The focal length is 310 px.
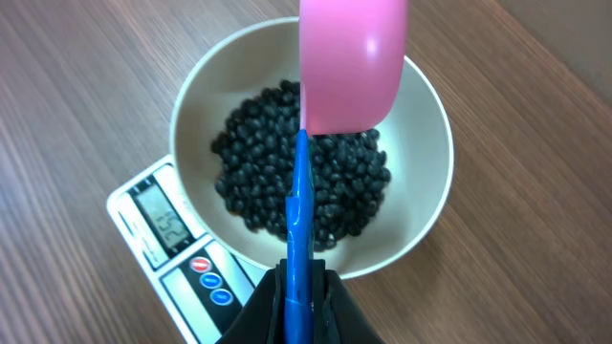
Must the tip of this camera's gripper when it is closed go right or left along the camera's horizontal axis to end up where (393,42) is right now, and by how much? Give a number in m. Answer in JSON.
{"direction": "right", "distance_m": 0.031}

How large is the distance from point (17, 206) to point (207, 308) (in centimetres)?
18.3

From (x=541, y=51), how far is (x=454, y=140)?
17.1cm

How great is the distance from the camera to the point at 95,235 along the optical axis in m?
0.252

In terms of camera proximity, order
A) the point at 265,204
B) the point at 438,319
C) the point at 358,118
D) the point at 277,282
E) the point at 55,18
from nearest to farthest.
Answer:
the point at 277,282, the point at 358,118, the point at 265,204, the point at 438,319, the point at 55,18

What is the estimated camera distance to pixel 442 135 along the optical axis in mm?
196

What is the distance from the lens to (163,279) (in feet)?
0.761

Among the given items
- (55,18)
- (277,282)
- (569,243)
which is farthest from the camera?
(55,18)

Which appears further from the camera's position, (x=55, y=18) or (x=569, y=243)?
(x=55, y=18)

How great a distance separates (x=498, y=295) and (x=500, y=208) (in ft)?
0.257

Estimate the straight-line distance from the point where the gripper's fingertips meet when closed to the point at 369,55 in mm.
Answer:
78

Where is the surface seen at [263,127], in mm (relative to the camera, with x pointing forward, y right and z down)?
(231, -29, -33)

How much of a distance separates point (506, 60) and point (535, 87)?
4.2 cm

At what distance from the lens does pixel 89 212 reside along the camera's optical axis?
0.257 meters

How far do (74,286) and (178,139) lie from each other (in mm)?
164

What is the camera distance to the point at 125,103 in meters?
0.289

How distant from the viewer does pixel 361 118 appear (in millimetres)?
116

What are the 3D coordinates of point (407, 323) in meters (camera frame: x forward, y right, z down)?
(0.253, 0.086, 0.125)

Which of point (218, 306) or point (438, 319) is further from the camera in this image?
point (438, 319)

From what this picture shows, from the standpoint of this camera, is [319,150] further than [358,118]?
Yes

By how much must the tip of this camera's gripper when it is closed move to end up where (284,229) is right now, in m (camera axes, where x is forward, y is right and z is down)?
(0.123, -0.013, 0.006)

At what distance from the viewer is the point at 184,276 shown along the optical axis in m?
0.233

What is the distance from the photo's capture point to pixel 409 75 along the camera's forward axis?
0.209m

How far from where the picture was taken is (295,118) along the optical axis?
235mm

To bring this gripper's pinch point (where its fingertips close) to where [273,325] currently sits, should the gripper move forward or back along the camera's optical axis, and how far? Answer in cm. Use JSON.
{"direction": "back", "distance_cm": 2.9}

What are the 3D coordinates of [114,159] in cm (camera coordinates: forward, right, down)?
(27.3, -16.7, -1.1)

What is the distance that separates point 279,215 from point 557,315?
0.848 ft
